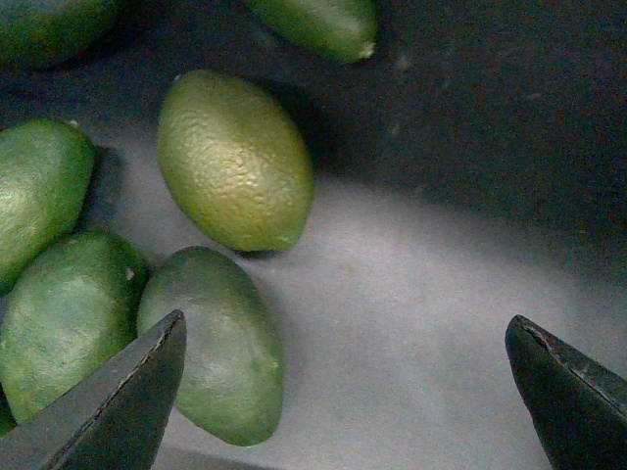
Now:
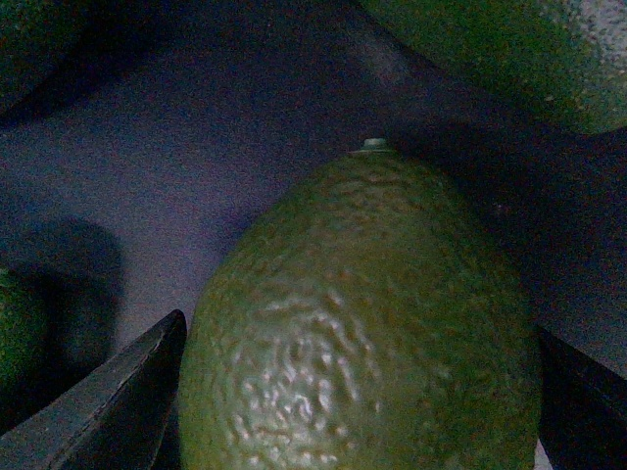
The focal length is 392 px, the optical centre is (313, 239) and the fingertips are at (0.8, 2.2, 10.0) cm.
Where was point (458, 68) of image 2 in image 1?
[290, 34]
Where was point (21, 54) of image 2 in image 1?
[79, 27]
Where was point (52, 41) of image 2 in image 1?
[99, 21]
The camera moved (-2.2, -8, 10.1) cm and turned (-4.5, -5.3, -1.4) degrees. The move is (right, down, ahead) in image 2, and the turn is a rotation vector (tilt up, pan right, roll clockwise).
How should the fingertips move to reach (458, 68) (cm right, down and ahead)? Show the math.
Same point in image 1: (290, 34)
Lens distortion: small
Corrected for the turn = (290, 34) rotated by (4.5, 5.3, 1.4) degrees = (332, -7)
Parallax in x = 332 − 458 = -126 px
Pixels from centre = 332 − 313 = 19 px
Depth = (focal length × move right − pixels from centre × move ahead) / parallax = (392 × (-2.2) − 19 × 10.1) / (-126) = (-862.4 − 191.9) / (-126) = -1054.3 / (-126) = 8.4 cm
Right of the camera = (x − centre x) × depth / focal length = (458 − 313) × 8.4 / 392 = 3.1 cm
Down from the camera = (y − centre y) × depth / focal length = (68 − 239) × 8.4 / 392 = -3.7 cm
From the fingertips = (right, down, depth) − fingertips = (3.1, -3.7, 8.4) − (0.8, 2.2, 10.0) = (2.3, -5.9, -1.6) cm
Is that point where the fingertips would close? no
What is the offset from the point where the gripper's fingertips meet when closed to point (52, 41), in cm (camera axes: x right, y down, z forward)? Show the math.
Same point in image 1: (99, 21)
Lens distortion: small
Corrected for the turn = (99, 21) rotated by (4.5, 5.3, 1.4) degrees = (141, -15)
Parallax in x = 141 − 52 = 89 px
Pixels from centre = 141 − 313 = -172 px
Depth = (focal length × move right − pixels from centre × move ahead) / parallax = (392 × (-2.2) − (-172) × 10.1) / 89 = (-862.4 − (-1737.2)) / 89 = 874.8 / 89 = 9.8 cm
Right of the camera ≈ -6.7 cm
Down from the camera ≈ -5.1 cm
From the fingertips = (right, down, depth) − fingertips = (-6.7, -5.1, 9.8) − (0.8, 2.2, 10.0) = (-7.5, -7.3, -0.2) cm
Is that point where the fingertips would close? no
